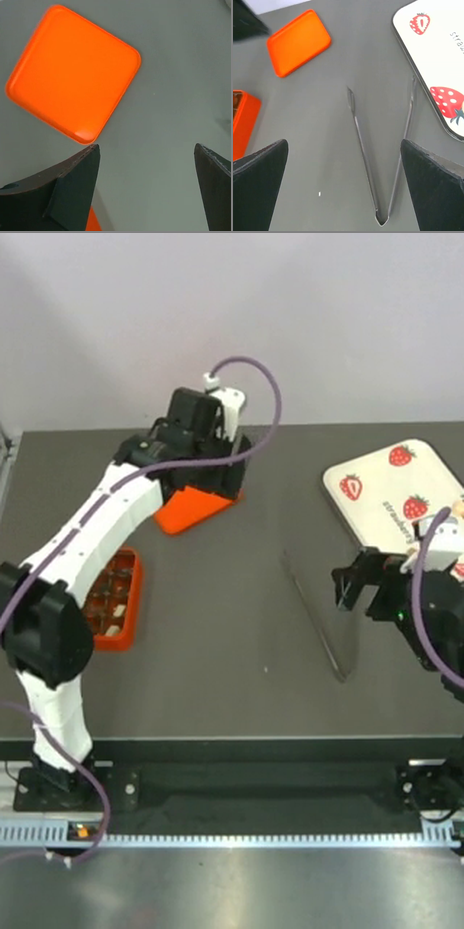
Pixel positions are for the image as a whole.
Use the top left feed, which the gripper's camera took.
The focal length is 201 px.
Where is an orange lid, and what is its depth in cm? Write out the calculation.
Position in the image: (73, 72)
Endpoints: (43, 121), (100, 27)
Size in pixels = sqrt((100 - 43)^2 + (121 - 27)^2) = 110 px
Actual size ≈ 18.6 cm
Depth = focal length * actual size / size in pixels = 201 * 18.6 / 110 = 34.0 cm
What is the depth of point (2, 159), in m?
0.36
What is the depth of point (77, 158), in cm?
11.4
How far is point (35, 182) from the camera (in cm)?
8.0
